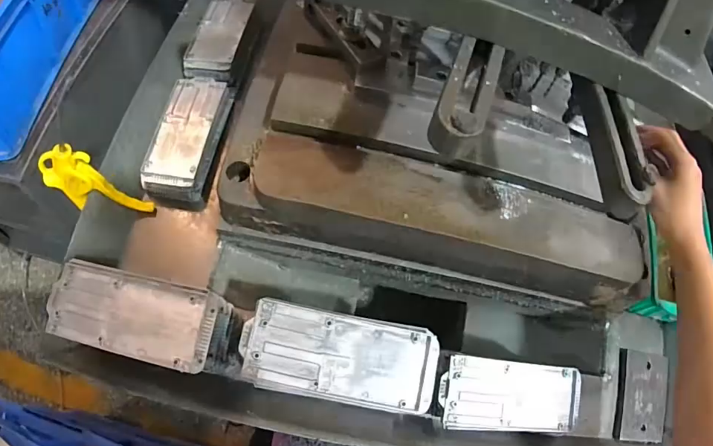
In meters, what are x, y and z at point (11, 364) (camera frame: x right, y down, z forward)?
(-0.968, 0.386, 0.977)

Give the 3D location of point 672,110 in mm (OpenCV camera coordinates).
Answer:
(249, -94, 287)

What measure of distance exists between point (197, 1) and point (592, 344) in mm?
708

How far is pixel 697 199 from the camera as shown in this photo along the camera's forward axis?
1.221 ft

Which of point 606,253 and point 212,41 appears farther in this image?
point 212,41

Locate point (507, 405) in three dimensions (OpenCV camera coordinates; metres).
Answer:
(0.151, 0.171, 0.402)

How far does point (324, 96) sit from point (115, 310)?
0.913 ft

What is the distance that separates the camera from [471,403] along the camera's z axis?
1.309ft

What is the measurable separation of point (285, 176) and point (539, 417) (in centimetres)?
33.9

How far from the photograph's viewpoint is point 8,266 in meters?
1.109

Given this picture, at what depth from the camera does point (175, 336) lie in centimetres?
34.0

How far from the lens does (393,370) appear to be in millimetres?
352

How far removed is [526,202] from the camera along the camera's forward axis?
1.389ft

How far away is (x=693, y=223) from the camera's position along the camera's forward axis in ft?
1.180

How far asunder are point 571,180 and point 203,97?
1.425ft

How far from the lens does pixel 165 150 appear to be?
489 millimetres

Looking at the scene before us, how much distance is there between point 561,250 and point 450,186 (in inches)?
4.87

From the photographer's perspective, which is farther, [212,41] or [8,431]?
[212,41]

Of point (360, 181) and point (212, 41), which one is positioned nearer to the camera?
point (360, 181)

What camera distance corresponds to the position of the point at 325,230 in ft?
1.410

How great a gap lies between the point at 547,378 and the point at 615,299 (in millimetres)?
121
